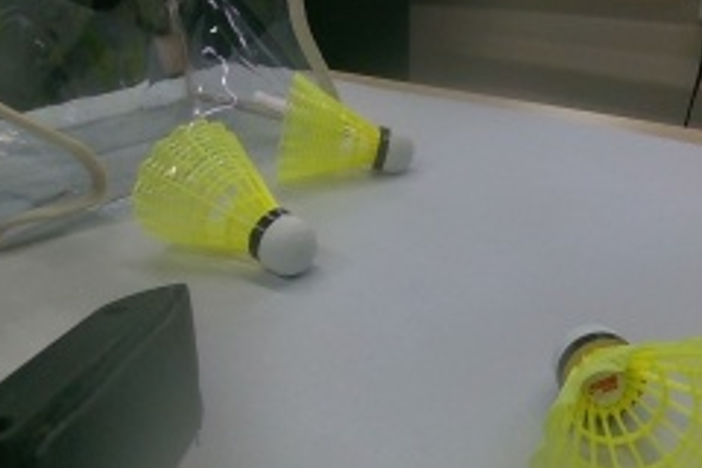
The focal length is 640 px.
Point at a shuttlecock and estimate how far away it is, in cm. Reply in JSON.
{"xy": [206, 203], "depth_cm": 27.9}
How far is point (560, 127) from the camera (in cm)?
46.4
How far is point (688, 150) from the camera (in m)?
0.42
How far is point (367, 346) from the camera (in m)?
0.24
